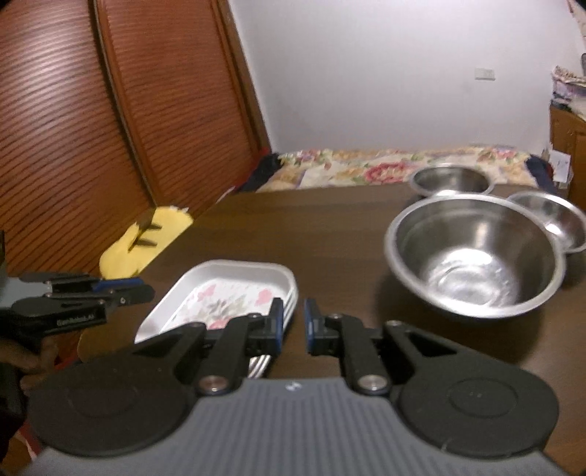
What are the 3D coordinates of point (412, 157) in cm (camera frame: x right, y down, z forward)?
(61.0, -42.4, 127.3)

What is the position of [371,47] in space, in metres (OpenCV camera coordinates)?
(0.572, -1.446, 1.613)

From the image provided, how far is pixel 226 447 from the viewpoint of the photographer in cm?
3.6

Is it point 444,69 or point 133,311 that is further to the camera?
point 444,69

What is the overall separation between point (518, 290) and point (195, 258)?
0.44 m

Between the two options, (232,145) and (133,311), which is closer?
(133,311)

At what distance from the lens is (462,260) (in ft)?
0.84

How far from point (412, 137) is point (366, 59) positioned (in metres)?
0.72

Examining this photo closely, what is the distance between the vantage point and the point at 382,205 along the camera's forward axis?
41.7cm

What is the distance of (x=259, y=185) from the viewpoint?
1.29 m

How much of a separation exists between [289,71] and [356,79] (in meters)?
0.57

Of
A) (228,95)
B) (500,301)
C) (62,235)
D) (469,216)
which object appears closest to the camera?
(500,301)

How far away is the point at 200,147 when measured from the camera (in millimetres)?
1109

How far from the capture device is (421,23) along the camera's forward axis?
1.33 meters

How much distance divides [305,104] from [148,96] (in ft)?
5.15

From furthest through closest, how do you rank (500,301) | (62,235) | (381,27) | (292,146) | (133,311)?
(292,146)
(381,27)
(62,235)
(133,311)
(500,301)

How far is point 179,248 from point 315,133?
204.2 cm

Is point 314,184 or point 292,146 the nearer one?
point 314,184

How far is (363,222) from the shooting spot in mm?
391

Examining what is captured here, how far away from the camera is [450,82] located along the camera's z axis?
4.994 ft

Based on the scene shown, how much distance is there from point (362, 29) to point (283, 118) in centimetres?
107.3

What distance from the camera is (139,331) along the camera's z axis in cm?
27.4

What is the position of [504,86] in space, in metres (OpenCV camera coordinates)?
(1.556, -1.141, 1.316)
